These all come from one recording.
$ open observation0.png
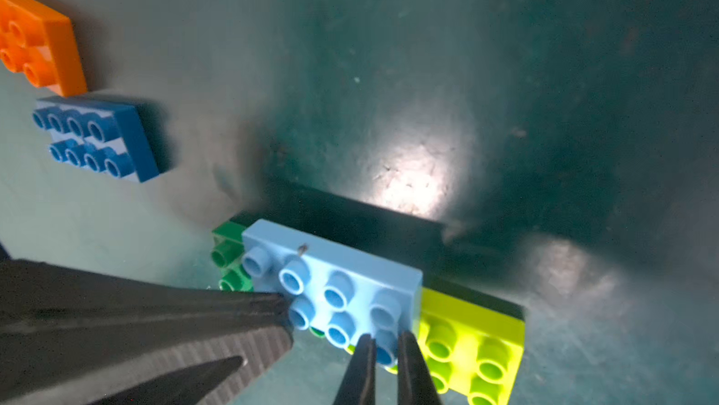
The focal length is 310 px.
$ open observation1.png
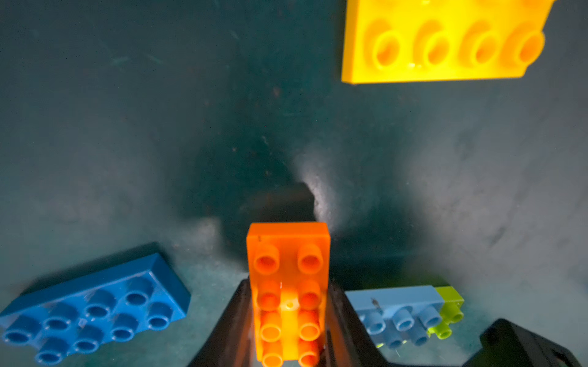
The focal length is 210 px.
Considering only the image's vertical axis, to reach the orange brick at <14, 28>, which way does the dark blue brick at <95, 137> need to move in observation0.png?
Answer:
up
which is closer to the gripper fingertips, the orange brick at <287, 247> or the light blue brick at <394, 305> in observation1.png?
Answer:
orange brick
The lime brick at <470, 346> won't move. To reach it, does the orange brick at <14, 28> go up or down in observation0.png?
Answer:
down
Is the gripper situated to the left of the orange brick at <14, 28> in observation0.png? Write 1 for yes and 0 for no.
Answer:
0
